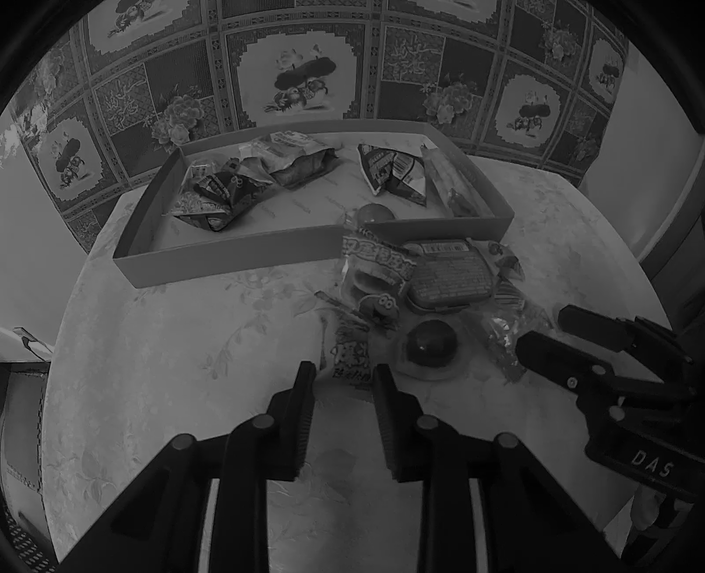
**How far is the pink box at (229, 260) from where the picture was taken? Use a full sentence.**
From where the picture was taken, the pink box at (229, 260) is about 15.0 centimetres away.

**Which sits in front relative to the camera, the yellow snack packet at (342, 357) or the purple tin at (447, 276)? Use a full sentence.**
Of the yellow snack packet at (342, 357) and the purple tin at (447, 276), the lower depth value goes to the yellow snack packet.

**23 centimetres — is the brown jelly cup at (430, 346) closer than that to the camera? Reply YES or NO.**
YES.

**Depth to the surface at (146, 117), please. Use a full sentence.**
From the viewpoint of this photo, the surface at (146, 117) is 17.1 centimetres away.

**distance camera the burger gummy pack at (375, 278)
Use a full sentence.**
From the viewpoint of this photo, the burger gummy pack at (375, 278) is 13.1 centimetres away.

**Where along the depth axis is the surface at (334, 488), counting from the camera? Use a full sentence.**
The depth of the surface at (334, 488) is 9.8 centimetres.

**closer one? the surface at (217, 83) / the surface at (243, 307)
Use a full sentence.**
The surface at (217, 83) and the surface at (243, 307) differ in depth, and the closer of them is the surface at (243, 307).

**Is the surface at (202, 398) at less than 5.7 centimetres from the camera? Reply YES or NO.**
NO.

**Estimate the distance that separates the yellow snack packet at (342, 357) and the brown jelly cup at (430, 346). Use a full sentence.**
A string stretched from the yellow snack packet at (342, 357) to the brown jelly cup at (430, 346) would measure 4.4 centimetres.

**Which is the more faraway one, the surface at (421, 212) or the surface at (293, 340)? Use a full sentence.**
Of the surface at (421, 212) and the surface at (293, 340), the one with the larger depth is the surface at (421, 212).

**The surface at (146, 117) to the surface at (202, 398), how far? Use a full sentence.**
The distance from the surface at (146, 117) to the surface at (202, 398) is 27.2 centimetres.

